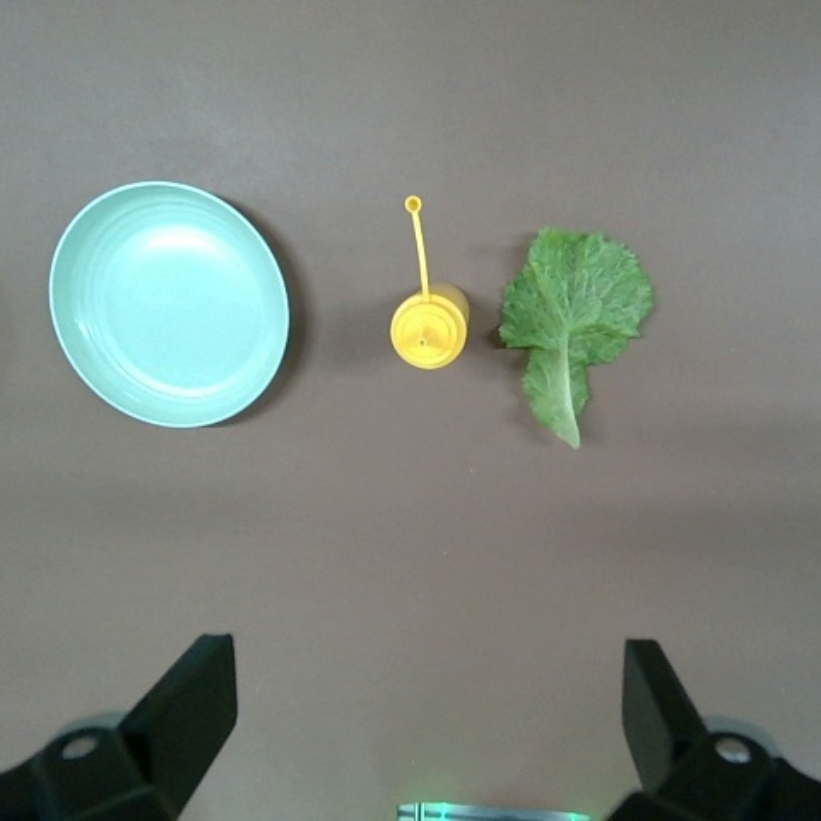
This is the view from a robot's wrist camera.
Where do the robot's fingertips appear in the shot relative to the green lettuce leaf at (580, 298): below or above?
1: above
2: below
2
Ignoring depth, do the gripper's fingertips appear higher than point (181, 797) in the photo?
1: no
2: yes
2
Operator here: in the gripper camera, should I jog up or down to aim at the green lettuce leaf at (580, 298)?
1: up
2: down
1
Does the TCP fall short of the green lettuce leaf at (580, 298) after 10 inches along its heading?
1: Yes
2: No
1
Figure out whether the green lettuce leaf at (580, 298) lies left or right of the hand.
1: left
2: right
2
